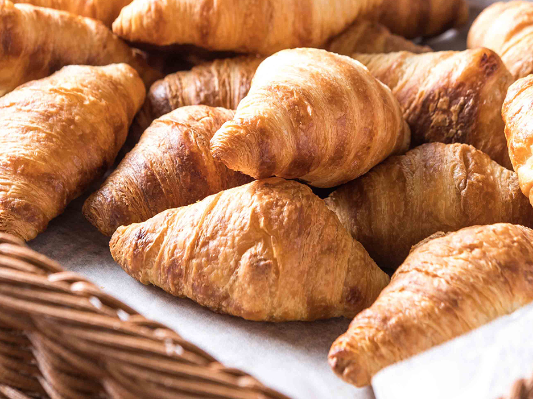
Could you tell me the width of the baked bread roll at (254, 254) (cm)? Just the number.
5.0
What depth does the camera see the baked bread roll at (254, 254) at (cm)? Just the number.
48.8
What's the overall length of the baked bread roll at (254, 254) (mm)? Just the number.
100
